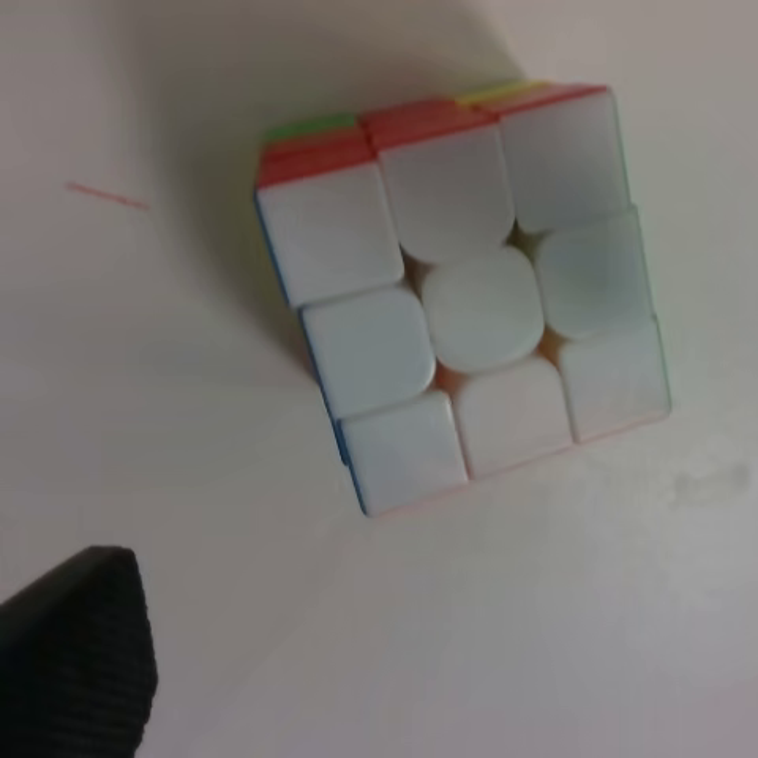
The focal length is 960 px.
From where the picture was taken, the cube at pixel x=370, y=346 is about 14.8 centimeters away.
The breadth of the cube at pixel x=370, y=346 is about 1.8 centimeters.
